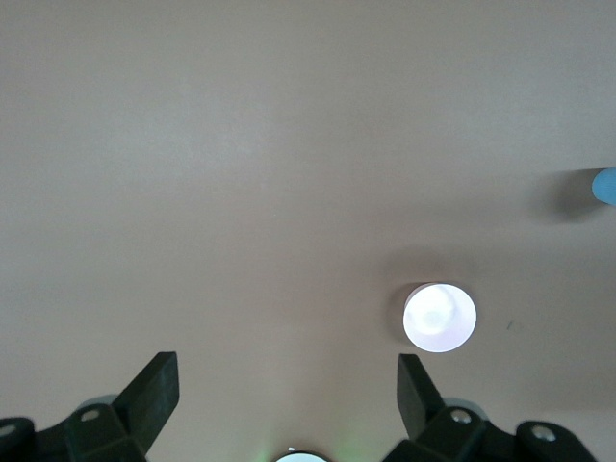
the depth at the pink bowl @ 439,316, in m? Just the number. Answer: 0.643
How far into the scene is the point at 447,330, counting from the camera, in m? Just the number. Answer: 0.643
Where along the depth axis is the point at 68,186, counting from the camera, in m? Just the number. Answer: 0.632
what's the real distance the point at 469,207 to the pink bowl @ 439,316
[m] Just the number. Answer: 0.192
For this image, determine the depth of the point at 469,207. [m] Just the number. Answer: 0.616
